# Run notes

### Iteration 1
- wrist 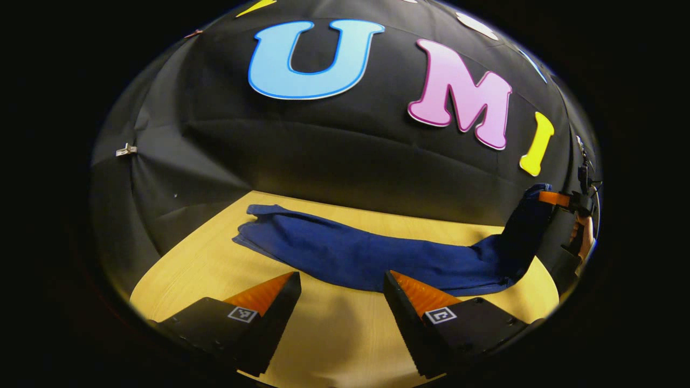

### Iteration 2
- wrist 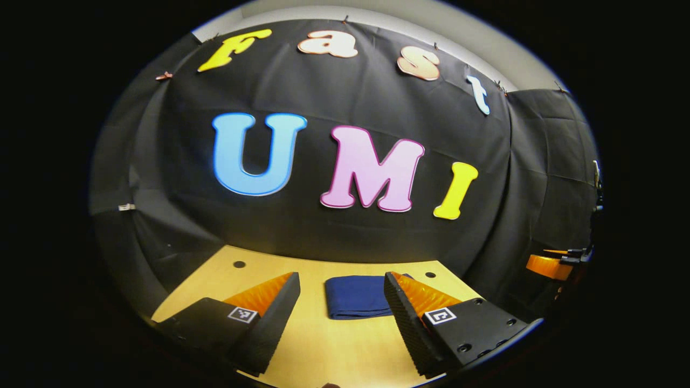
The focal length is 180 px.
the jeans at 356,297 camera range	511 mm
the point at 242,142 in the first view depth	413 mm
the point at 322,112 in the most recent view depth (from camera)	507 mm
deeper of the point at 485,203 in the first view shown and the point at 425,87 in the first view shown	the point at 485,203 in the first view shown
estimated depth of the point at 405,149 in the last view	586 mm
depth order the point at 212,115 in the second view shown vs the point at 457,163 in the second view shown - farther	the point at 457,163 in the second view shown
